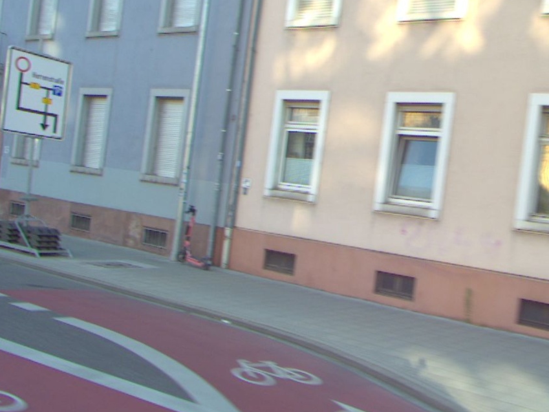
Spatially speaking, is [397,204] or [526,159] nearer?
[526,159]

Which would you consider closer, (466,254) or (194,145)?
(466,254)

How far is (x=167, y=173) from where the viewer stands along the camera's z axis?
15981 mm

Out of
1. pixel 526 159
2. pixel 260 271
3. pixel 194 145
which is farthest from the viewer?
pixel 194 145

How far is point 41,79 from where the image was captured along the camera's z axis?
14.2 m

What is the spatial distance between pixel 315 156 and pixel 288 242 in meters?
1.76

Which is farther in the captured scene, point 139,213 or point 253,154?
point 139,213

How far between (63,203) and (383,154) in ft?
33.0

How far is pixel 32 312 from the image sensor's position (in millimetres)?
8100

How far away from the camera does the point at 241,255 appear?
45.7 feet

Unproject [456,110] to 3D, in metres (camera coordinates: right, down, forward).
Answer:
(3.12, -1.61, 10.71)

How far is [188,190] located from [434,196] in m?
6.27

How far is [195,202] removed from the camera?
15.0 metres

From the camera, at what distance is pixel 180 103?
15.9 m

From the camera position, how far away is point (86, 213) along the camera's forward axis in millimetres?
17610

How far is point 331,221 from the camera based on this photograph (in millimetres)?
12440

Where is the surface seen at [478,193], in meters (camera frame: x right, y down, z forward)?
(3.41, -0.21, 10.33)

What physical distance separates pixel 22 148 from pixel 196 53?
24.4 ft

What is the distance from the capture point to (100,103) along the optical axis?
1799cm

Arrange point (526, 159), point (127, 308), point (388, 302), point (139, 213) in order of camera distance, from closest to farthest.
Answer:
point (127, 308) → point (526, 159) → point (388, 302) → point (139, 213)

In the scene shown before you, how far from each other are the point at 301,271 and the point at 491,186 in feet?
14.0

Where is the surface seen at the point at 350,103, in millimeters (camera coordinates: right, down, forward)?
(1484, -1910, 12330)

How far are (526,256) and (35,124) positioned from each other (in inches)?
397
